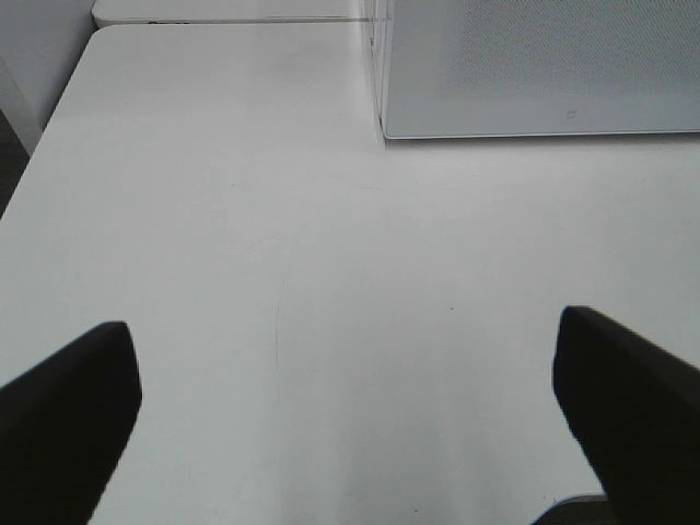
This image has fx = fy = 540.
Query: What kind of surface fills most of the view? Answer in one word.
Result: Tabletop
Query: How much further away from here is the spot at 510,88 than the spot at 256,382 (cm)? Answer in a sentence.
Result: Subtracting the depth of the spot at 256,382 from that of the spot at 510,88 gives 11 cm.
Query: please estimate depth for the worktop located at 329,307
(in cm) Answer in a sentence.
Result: The depth at the worktop located at 329,307 is 42 cm.
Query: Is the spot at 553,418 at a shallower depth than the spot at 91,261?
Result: Yes.
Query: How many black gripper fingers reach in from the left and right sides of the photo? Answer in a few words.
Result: Two fingers
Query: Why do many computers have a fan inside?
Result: The fan moves air through the computer to keep its parts from getting too hot.
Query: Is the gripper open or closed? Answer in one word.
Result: Open
